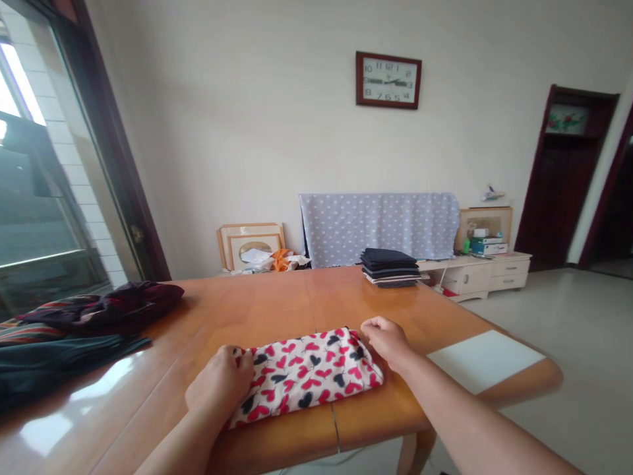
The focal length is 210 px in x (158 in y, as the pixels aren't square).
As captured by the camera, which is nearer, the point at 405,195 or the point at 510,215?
the point at 405,195

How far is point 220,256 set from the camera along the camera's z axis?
1825 mm

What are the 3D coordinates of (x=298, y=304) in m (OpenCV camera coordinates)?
(-0.054, 0.289, 0.675)

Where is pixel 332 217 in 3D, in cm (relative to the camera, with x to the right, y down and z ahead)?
(13.2, -19.5, 155.9)

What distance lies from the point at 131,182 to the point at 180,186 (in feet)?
1.32

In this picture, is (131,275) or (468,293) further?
(468,293)

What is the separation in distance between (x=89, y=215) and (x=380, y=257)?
1811 millimetres

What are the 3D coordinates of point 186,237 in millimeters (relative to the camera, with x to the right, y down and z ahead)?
(-1047, 7, 1843)

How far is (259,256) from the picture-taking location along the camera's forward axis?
1.69 metres

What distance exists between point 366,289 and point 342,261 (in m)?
0.91

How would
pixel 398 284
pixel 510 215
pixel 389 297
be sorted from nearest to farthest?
pixel 389 297
pixel 398 284
pixel 510 215

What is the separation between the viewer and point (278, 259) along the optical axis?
61.86 inches

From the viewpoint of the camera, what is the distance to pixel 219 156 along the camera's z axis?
1738 millimetres

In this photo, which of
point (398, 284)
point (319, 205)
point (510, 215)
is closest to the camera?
point (398, 284)

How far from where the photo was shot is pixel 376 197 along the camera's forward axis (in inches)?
61.05

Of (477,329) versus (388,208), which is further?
(388,208)

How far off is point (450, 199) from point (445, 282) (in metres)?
1.00

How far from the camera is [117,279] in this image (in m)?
1.63

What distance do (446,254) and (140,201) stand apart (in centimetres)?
235.3

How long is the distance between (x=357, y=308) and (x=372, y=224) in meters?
1.13

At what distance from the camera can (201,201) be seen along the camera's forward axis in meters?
1.81

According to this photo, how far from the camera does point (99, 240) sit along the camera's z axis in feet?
5.05

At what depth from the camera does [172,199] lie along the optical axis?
1.79 meters
